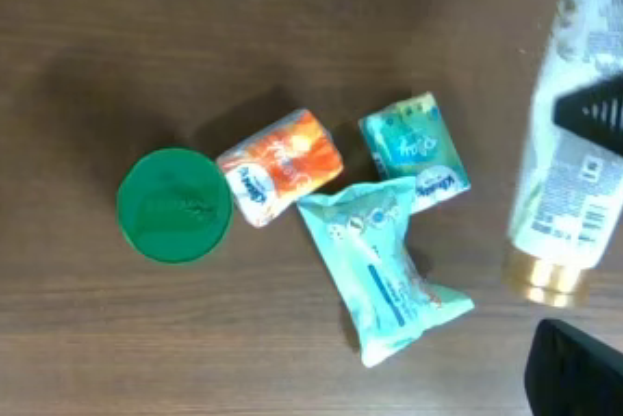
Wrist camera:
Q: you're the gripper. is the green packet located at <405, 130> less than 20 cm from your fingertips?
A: no
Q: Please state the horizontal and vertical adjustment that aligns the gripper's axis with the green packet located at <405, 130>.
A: 11.7 cm right and 10.3 cm down
